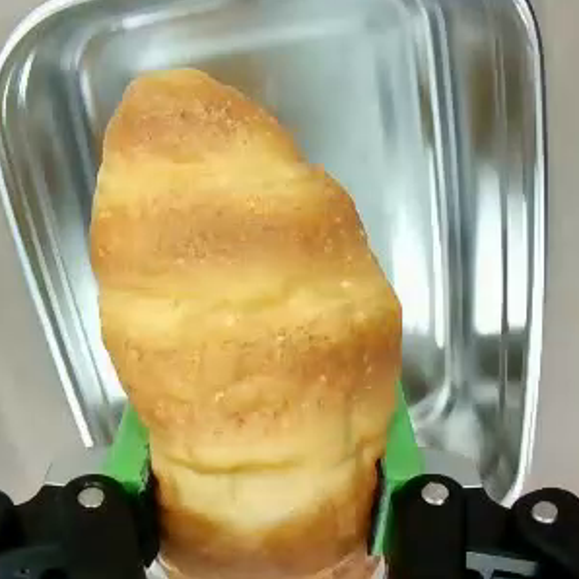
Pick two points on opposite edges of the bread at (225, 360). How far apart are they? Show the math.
Actual size ≈ 4.7 cm
Endpoints: (115, 369), (400, 347)
Apparent size = √((400 − 115)² + (369 − 347)²) = 286 px
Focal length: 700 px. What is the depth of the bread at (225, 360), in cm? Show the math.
Depth = focal length × actual size / apparent size = 700 × 4.7 / 286 = 11.5 cm
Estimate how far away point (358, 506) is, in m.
0.110
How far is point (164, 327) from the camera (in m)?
0.105
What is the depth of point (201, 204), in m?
0.106
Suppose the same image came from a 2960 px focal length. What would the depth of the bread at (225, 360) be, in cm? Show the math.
Depth = focal length × actual size / apparent size = 2960 × 4.7 / 286 = 48.6 cm
